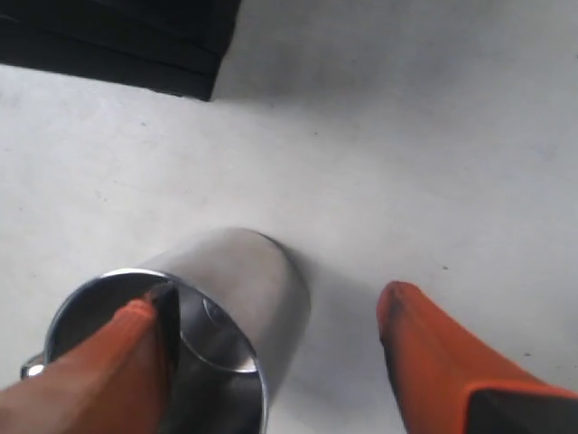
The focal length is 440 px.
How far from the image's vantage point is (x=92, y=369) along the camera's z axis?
0.246 feet

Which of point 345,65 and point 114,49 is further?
point 345,65

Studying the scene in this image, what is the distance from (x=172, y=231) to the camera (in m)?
0.23

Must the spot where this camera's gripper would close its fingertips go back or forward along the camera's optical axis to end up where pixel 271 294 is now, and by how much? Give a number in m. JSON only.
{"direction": "forward", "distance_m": 0.056}

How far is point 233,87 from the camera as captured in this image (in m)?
0.21

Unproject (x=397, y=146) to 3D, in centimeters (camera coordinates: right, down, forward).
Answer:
(4.8, -2.2, 19.3)

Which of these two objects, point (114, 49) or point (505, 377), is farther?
point (114, 49)

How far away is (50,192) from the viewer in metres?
0.25

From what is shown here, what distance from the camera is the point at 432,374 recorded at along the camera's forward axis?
88mm

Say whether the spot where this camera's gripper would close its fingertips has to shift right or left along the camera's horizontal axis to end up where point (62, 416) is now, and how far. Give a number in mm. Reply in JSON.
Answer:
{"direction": "left", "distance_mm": 30}

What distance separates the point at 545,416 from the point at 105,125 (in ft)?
0.73

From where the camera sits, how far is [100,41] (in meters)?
0.13

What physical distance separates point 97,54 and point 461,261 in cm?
15.9

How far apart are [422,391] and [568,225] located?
124 millimetres

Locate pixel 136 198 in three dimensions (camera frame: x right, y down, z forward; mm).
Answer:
(-78, 0, 231)

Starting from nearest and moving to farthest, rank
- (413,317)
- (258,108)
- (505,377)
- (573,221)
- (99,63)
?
(505,377) → (413,317) → (99,63) → (573,221) → (258,108)

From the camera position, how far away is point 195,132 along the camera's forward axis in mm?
218

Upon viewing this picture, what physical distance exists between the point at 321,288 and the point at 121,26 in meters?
0.14

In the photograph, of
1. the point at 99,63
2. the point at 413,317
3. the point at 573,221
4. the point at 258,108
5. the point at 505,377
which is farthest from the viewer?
the point at 258,108

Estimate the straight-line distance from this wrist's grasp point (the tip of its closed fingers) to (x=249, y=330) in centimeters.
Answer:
3.0

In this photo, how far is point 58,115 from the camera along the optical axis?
23.8cm

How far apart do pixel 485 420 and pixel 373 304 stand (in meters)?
0.14

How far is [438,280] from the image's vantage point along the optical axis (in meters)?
0.20

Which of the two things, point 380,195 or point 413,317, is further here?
point 380,195

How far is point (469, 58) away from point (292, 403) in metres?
0.18

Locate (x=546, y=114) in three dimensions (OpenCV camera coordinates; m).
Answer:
(0.101, -0.033, 0.176)

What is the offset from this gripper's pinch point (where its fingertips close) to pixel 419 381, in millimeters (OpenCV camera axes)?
(28, 7, -25)
